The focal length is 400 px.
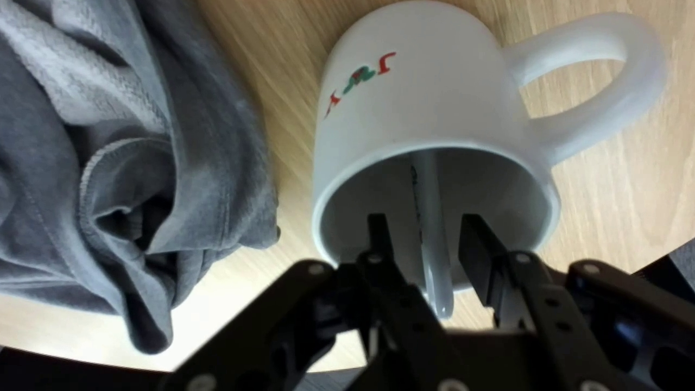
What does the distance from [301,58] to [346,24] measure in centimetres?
2.9

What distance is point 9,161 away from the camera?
21.8 centimetres

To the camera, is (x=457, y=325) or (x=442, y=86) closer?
(x=442, y=86)

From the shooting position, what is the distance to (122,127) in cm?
22.9

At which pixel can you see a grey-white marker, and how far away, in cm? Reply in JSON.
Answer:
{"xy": [436, 250], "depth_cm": 16.5}

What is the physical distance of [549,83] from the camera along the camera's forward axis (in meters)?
0.217

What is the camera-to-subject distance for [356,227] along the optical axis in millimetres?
176

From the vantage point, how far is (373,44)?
16.6 cm

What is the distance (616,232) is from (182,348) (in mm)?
446

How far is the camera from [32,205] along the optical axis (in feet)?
0.781

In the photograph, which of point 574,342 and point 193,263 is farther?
point 193,263

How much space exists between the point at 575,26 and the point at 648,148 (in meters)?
0.138

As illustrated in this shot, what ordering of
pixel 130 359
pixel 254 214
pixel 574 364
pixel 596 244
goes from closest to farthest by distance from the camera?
pixel 574 364 < pixel 254 214 < pixel 596 244 < pixel 130 359

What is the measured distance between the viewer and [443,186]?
19.6cm

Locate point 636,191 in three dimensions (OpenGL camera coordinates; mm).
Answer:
(192, 4, -268)

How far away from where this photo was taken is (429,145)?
0.405ft

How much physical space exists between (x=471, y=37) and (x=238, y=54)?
0.117m

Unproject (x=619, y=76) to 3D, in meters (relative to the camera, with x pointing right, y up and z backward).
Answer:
(0.086, 0.038, -0.128)
